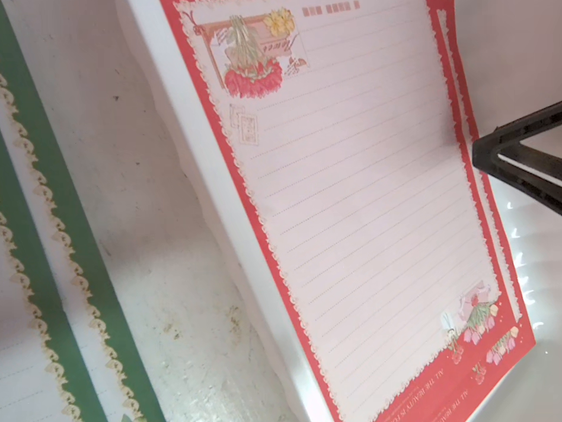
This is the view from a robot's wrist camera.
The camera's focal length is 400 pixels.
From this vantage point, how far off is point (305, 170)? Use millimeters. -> 211
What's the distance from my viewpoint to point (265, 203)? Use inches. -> 7.9
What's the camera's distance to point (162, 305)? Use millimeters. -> 175
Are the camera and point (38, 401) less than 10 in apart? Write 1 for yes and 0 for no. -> 1
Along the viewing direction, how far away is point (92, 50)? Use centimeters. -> 17.5
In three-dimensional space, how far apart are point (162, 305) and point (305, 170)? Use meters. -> 0.093
